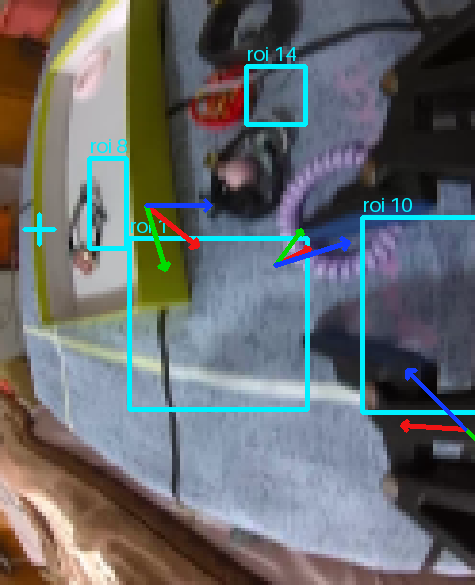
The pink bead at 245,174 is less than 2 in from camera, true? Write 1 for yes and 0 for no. 0
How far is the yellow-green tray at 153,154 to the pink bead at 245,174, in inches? Approx. 2.3 in
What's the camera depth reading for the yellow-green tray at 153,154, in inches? Approx. 6.0 in
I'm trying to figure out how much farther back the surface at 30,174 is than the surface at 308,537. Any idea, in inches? Approx. 7.2 in
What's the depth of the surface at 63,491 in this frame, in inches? Approx. 20.1 in
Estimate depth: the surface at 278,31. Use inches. Approx. 4.2 in
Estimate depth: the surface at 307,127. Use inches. Approx. 4.7 in
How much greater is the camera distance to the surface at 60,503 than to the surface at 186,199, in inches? Approx. 14.7 in
